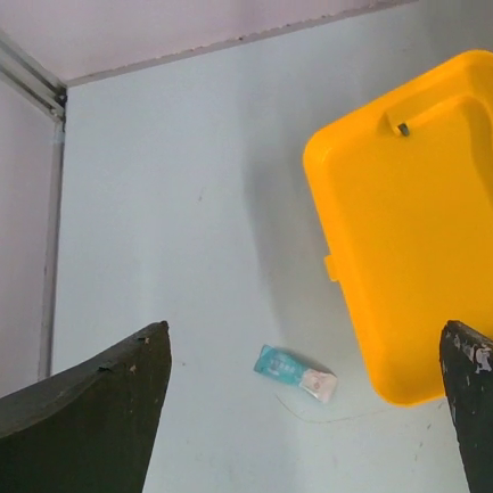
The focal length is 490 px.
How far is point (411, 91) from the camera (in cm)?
36.2
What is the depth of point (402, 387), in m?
0.329
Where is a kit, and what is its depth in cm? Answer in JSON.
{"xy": [460, 228], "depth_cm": 34.5}
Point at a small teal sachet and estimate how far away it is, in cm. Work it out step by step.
Location: (295, 372)
Edge pixels: (259, 356), (333, 390)
Size in pixels = √((333 − 259)² + (390 − 356)²) = 81 px
True size ≈ 7.2 cm
Depth = focal length × true size ÷ size in pixels = 490 × 7.2 ÷ 81 = 43.6 cm
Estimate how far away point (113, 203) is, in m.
0.522
